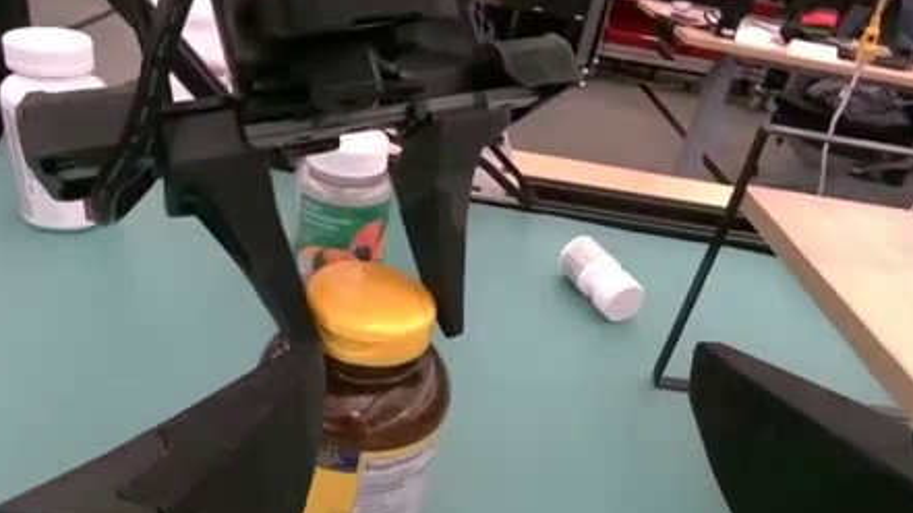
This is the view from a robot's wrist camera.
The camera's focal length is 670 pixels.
Q1. From the wrist camera view, how far is the white bottle at column 50, row 52 from the fingertips, in millimetres? Format: JSON
A1. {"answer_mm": 433}

